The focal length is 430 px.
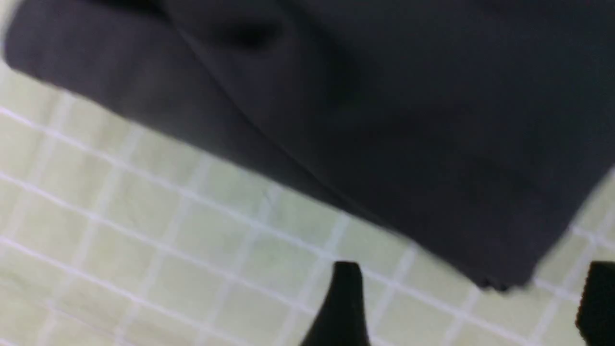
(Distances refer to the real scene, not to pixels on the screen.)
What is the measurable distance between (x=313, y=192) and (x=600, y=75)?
0.177 meters

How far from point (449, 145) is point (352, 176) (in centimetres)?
6.0

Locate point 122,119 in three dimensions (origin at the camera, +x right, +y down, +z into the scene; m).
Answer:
(-0.120, -0.038, 0.271)

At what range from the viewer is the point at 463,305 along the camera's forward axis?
27.4 centimetres

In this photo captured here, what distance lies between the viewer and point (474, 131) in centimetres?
25.6

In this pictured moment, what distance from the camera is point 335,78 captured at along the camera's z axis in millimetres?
256

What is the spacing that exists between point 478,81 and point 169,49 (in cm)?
18.1

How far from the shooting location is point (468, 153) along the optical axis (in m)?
0.256

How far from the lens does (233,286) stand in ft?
0.920

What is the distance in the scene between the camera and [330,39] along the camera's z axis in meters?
0.254

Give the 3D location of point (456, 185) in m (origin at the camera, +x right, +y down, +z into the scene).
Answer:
(0.081, 0.003, 0.253)

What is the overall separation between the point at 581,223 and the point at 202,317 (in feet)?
0.792

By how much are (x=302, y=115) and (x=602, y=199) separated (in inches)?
7.23

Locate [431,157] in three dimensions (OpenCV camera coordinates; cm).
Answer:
(6.7, -1.3, 25.4)

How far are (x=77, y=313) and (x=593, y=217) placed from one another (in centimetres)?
33.0

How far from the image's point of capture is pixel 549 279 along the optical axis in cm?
26.8

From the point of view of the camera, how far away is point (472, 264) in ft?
0.863

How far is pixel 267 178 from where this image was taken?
0.270m
